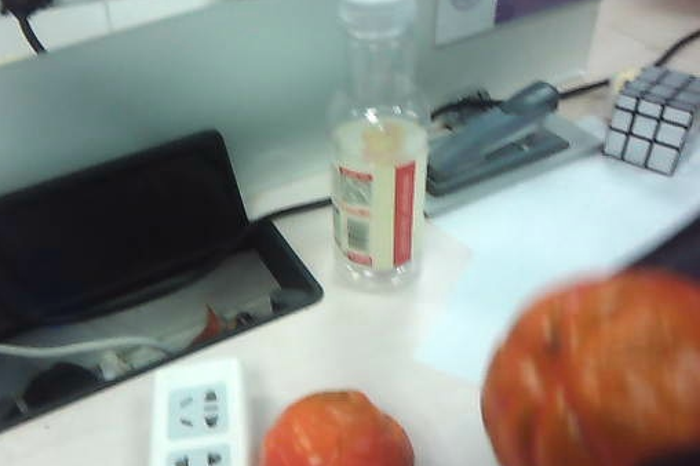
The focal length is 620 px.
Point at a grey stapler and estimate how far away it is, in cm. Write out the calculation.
Position in the image: (517, 139)
Edges: (485, 111), (515, 181)
Size in pixels = √((515 − 485)² + (181 − 111)²) = 76 px
Actual size ≈ 6.4 cm
Distance = focal length × actual size / size in pixels = 620 × 6.4 / 76 = 52.2 cm
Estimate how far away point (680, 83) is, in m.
0.499
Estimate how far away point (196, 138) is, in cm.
49.0
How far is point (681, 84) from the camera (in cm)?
49.7
